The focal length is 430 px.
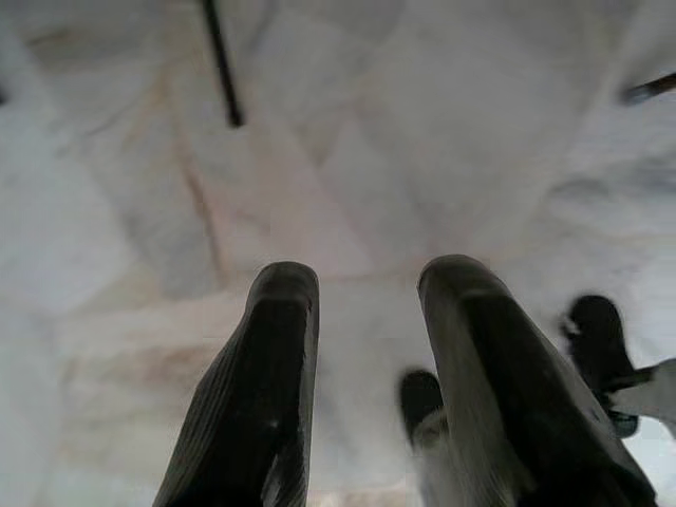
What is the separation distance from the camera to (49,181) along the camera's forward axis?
0.811 metres

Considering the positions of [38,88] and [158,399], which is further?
[38,88]

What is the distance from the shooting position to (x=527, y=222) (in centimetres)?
62.4

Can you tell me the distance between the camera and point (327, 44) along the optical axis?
2.503 ft

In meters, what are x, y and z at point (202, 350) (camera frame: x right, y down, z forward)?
(-0.221, 0.155, 0.664)

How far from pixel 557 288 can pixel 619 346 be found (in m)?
0.110

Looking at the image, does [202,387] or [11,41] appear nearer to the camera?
[202,387]

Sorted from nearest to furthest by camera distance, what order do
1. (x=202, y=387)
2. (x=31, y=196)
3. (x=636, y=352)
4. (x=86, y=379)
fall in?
(x=202, y=387)
(x=636, y=352)
(x=86, y=379)
(x=31, y=196)

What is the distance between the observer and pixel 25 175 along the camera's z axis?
2.726ft

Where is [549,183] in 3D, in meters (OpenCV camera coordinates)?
(0.307, -0.101, 0.627)

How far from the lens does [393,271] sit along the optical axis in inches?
25.05

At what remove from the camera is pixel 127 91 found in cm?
83.4

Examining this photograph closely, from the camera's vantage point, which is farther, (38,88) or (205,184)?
(38,88)

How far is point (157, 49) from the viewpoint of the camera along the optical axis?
33.18 inches

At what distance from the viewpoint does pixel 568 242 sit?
615 millimetres

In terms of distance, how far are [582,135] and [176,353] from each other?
711 millimetres

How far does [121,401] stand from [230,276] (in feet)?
0.894

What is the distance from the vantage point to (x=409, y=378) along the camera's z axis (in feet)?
2.051

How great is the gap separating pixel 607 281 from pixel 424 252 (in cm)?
26.5

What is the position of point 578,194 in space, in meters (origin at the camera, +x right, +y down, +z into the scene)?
(0.345, -0.083, 0.619)

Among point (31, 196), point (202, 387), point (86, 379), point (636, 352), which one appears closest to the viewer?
point (202, 387)

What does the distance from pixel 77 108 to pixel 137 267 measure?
0.410 metres

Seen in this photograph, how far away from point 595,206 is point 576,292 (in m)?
0.128
